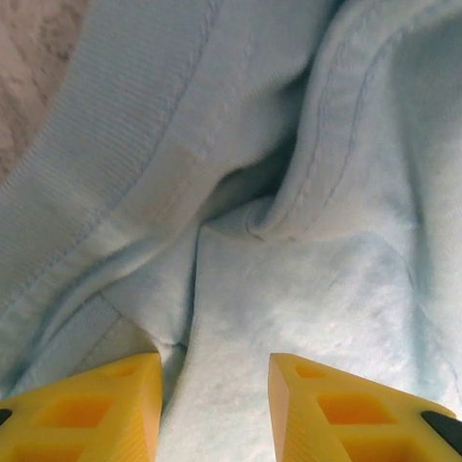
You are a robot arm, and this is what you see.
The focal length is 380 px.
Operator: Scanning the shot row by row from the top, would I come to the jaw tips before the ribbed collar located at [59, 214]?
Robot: no
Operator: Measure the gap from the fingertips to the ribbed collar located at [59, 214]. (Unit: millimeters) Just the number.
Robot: 53
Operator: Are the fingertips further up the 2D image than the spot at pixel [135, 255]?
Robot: no
